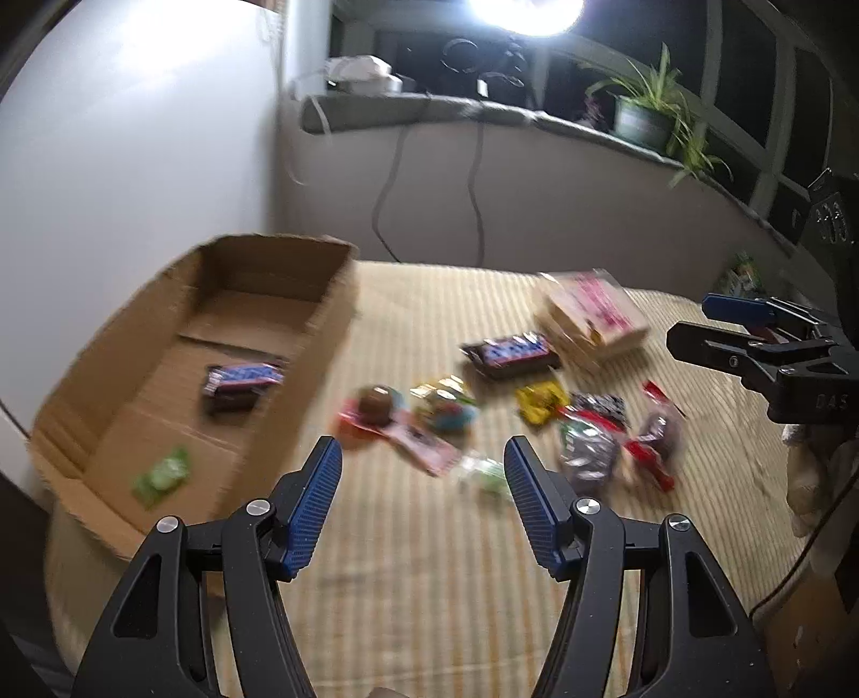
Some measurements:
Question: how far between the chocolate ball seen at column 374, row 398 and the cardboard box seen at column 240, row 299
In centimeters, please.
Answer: 18.5 centimeters or so.

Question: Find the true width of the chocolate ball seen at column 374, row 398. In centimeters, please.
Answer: Looks like 2.3 centimeters.

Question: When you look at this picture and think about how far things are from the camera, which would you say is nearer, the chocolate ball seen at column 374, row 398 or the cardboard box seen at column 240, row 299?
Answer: That's the chocolate ball.

